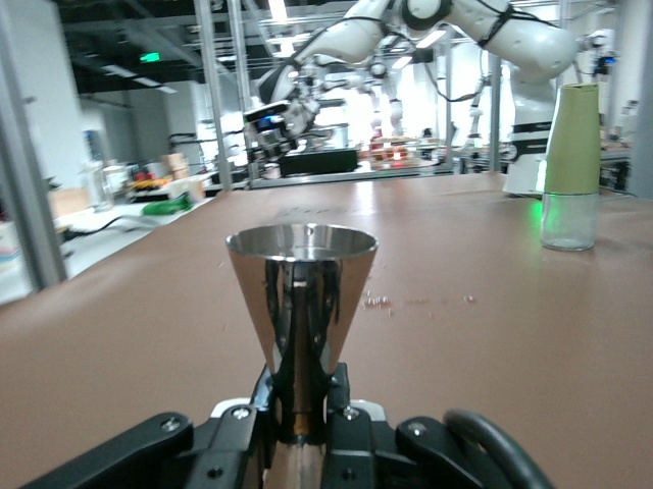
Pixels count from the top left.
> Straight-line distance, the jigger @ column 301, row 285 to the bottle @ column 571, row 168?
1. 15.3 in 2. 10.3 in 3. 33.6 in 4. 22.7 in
4
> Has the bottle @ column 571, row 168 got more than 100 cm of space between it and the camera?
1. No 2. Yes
1
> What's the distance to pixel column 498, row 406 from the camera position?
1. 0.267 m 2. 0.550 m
1
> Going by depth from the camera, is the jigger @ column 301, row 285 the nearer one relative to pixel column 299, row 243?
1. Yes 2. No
1
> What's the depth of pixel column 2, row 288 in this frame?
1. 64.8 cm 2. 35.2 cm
1
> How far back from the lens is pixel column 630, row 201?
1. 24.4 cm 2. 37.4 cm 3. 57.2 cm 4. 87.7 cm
4
